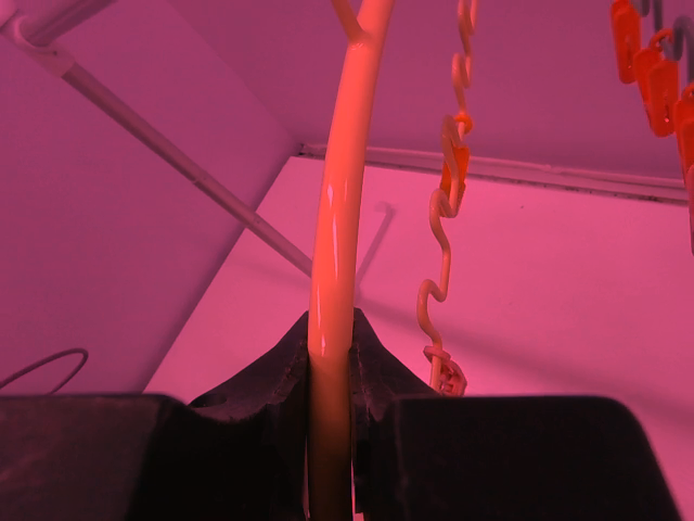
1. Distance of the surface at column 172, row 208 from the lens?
90.2 cm
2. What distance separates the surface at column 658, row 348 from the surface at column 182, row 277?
86.9 cm
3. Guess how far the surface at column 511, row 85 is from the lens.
57.8 cm
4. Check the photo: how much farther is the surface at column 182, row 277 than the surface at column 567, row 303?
39.6 cm
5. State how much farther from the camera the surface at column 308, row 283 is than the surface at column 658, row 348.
33.0 cm
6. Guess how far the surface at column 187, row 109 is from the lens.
87.1 cm
